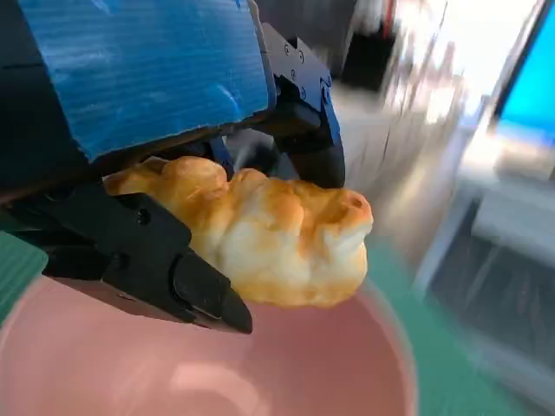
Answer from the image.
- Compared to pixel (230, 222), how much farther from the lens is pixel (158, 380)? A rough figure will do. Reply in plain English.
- In this image, pixel (158, 380) is behind pixel (230, 222) by roughly 0.10 m.
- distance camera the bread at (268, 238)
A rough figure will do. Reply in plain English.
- The bread at (268, 238) has a depth from the camera of 0.12 m.
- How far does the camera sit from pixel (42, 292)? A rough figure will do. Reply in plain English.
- In camera coordinates, pixel (42, 292) has a depth of 0.16 m.
